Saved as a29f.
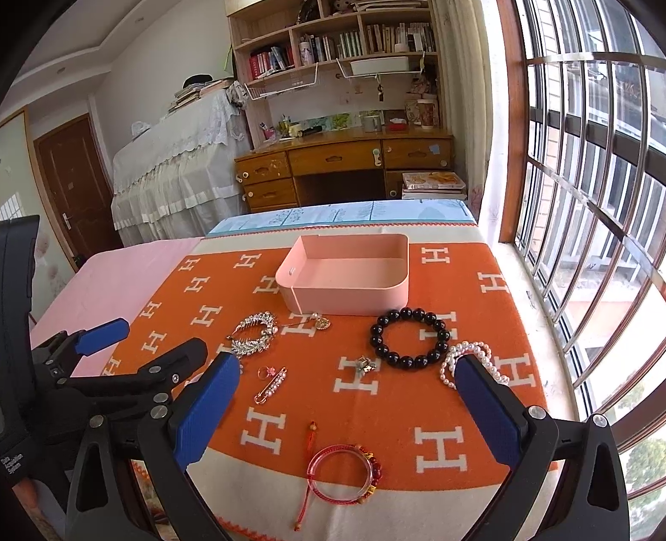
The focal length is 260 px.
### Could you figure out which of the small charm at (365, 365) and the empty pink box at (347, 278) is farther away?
The empty pink box is farther.

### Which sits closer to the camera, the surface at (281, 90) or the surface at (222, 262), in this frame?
That's the surface at (222, 262).

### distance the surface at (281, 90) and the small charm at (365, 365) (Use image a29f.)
Roughly 63.1 inches in a straight line.

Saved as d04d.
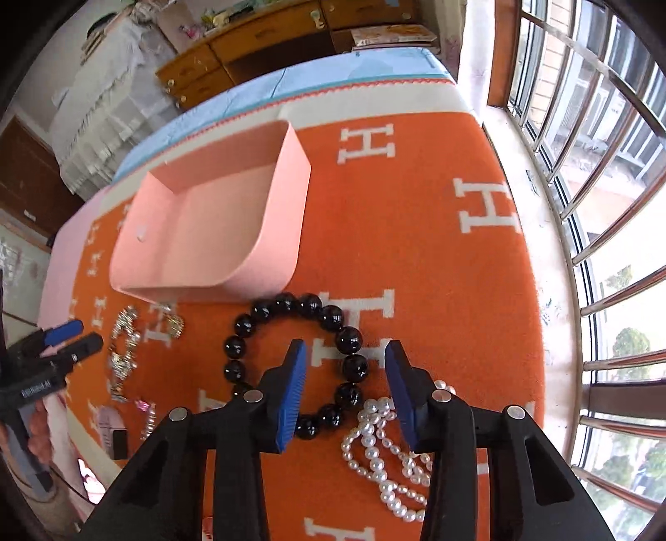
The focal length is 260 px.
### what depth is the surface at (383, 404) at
Its depth is about 4.7 inches.

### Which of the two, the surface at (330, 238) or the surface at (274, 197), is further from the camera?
The surface at (330, 238) is the more distant one.

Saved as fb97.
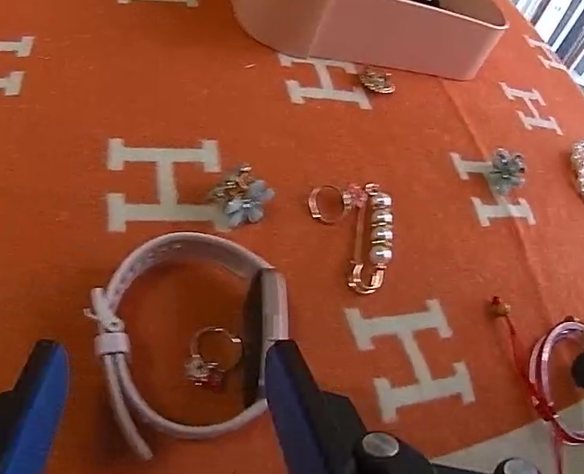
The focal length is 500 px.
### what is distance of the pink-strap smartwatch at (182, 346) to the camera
Roughly 6.1 inches from the viewpoint.

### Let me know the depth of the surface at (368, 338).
Approximately 7.0 inches.

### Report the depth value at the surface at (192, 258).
6.6 inches, roughly.

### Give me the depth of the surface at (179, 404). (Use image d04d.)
About 6.1 inches.

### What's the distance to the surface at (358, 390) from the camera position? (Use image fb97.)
6.6 inches.

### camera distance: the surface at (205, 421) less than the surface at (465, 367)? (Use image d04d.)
yes

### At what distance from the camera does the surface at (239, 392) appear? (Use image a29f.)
I'd say 10.4 inches.

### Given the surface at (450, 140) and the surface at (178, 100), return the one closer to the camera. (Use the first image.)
The surface at (450, 140).

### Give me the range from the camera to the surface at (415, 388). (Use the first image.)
The surface at (415, 388) sits about 9.2 inches away.

